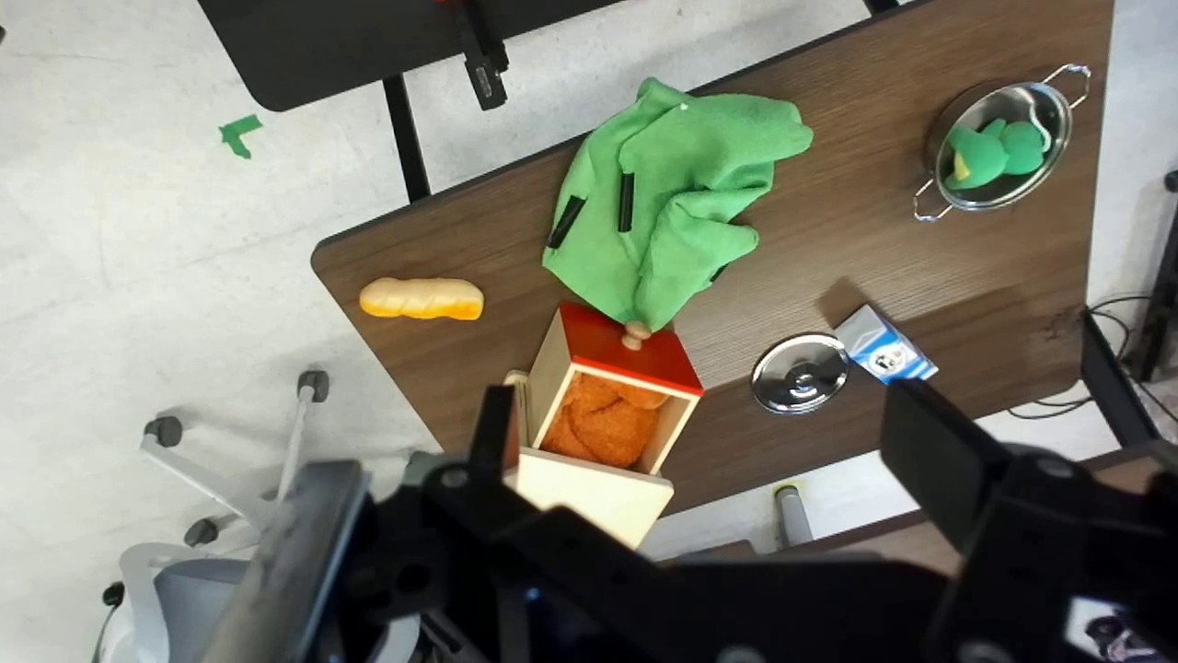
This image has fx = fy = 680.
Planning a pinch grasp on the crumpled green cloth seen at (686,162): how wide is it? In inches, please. 8.4
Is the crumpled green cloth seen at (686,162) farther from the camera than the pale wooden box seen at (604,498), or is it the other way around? pale wooden box
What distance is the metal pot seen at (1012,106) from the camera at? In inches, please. 20.1
